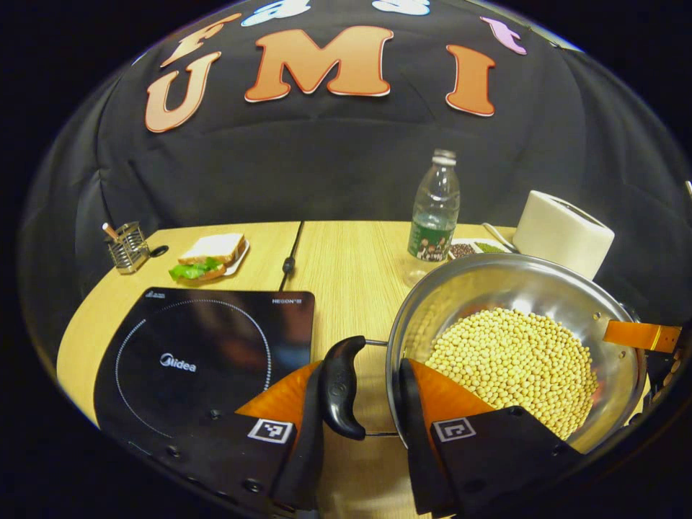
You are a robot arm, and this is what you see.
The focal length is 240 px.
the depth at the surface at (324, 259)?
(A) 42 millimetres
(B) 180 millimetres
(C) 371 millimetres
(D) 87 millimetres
(C) 371 millimetres
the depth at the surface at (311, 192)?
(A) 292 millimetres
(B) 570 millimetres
(B) 570 millimetres
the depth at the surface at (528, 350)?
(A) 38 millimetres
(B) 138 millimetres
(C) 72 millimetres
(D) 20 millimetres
(B) 138 millimetres
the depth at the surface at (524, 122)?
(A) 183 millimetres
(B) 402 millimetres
(B) 402 millimetres
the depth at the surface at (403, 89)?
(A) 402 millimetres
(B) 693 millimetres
(A) 402 millimetres
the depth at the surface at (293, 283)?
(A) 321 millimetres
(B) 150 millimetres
(A) 321 millimetres
